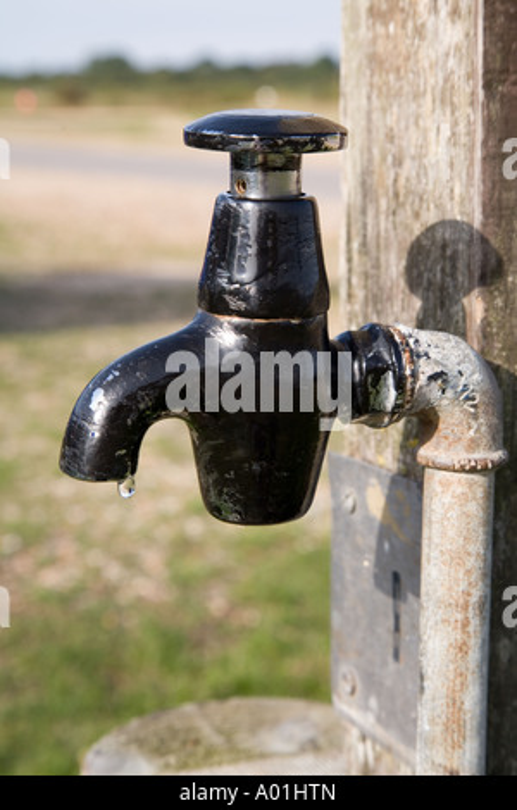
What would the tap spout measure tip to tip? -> 6.2cm
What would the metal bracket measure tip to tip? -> 11.0cm
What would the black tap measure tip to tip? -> 12.5cm
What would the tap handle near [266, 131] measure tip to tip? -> 4.8cm
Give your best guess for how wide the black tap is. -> 8.7cm
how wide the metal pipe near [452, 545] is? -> 2.1cm
